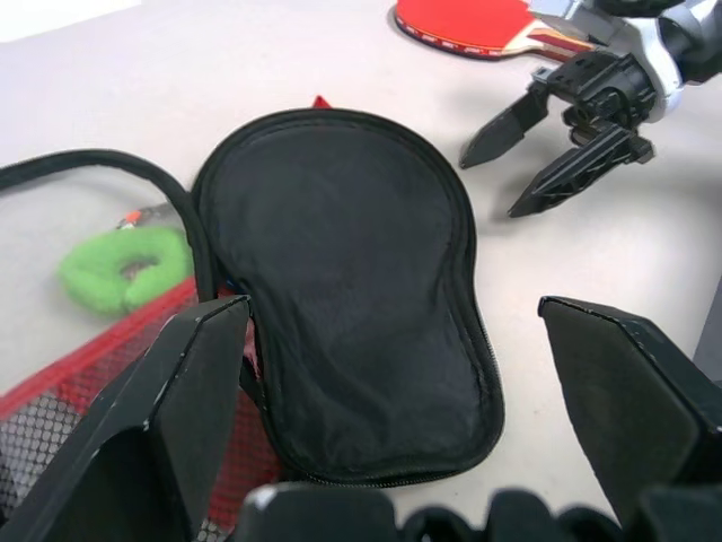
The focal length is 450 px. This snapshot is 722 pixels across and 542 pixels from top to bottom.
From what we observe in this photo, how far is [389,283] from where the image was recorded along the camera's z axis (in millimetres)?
256

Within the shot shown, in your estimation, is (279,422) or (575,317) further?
(279,422)

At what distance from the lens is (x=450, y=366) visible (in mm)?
229

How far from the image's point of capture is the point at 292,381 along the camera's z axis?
214mm

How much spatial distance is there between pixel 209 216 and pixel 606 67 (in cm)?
26.3

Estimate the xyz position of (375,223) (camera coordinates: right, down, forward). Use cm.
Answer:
(0.9, -3.1, 28.0)

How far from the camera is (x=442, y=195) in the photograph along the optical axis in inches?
11.67

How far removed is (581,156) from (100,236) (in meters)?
0.294

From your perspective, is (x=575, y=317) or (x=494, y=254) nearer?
(x=575, y=317)

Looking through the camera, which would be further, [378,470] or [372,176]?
[372,176]

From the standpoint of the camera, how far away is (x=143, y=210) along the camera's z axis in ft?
0.934

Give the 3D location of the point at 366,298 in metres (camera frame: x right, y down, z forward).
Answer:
(0.003, 0.015, 0.248)

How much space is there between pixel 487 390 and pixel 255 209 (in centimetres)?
16.8

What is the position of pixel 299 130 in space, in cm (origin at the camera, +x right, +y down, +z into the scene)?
(-4.4, -10.2, 32.1)

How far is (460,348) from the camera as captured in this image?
0.235 metres

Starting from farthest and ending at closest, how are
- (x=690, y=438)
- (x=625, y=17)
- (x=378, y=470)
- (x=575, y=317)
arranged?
1. (x=625, y=17)
2. (x=378, y=470)
3. (x=575, y=317)
4. (x=690, y=438)

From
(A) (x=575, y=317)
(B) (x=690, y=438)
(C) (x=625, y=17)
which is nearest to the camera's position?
(B) (x=690, y=438)

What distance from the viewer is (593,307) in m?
0.089

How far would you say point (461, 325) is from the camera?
0.243 m

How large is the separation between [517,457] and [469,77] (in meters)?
0.375

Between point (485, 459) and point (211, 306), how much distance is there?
184 millimetres

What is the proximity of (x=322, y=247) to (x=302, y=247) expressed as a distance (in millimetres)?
11

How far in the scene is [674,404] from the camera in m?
0.063
